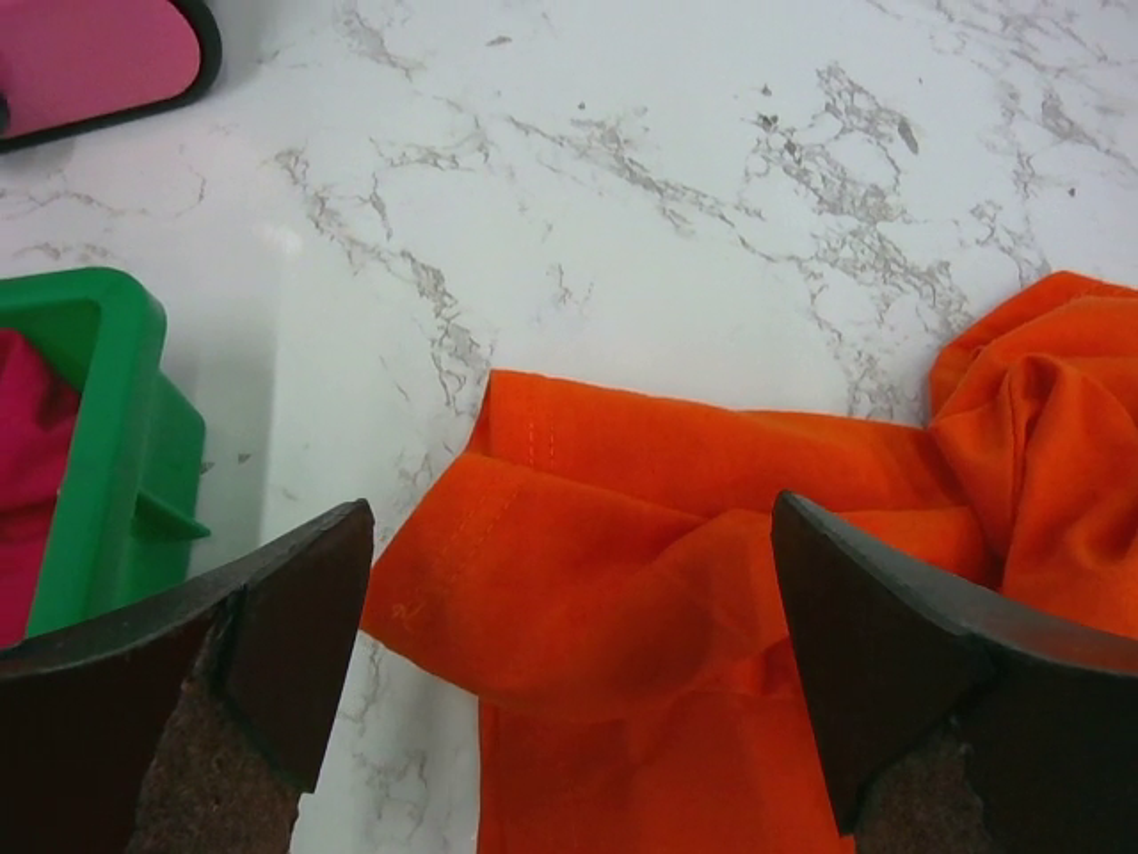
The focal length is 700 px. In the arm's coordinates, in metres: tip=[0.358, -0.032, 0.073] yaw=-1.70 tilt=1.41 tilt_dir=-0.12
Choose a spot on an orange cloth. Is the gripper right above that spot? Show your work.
Orange cloth: at (578, 577)
Spot straight below the gripper: (582, 572)
Offset right in the image ≈ -0.001 m
Offset up in the image ≈ -0.001 m
Image right, in the arm's axes = (cos(yaw), sin(yaw)) = (cos(-1.70), sin(-1.70)) = (-0.129, -0.992)
Image up, in the arm's axes = (-sin(yaw), cos(yaw)) = (0.992, -0.129)
Move = offset right · image right + offset up · image up = -0.001 · (-0.129, -0.992) + (-0.001) · (0.992, -0.129) = (-0.001, 0.001) m
New position = tip + move = (0.358, -0.032) + (-0.001, 0.001) = (0.357, -0.031) m
Distance to move = √((-0.001)² + 0.001²) = 0.001 m
Lined up (within 0.02 m)? 0.001 < 0.02, so yes
